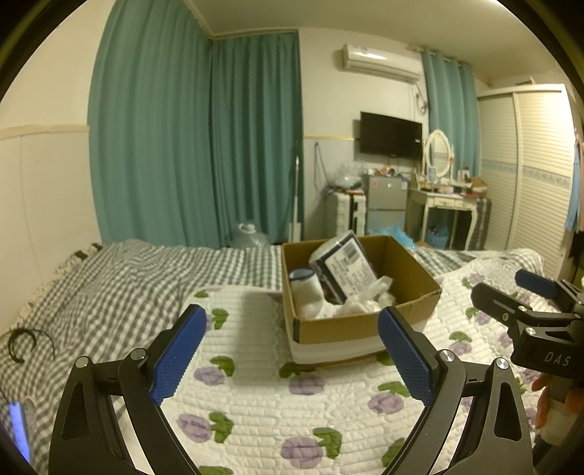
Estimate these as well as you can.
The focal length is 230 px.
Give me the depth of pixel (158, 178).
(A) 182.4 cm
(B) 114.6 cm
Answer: B
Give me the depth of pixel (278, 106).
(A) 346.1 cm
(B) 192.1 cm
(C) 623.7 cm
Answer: B
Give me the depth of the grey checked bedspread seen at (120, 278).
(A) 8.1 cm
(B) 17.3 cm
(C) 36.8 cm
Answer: C
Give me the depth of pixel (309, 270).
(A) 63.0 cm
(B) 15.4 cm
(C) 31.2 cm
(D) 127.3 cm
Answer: C
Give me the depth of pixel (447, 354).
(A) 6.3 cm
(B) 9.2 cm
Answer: A
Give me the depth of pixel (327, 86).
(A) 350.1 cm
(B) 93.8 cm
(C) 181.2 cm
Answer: C
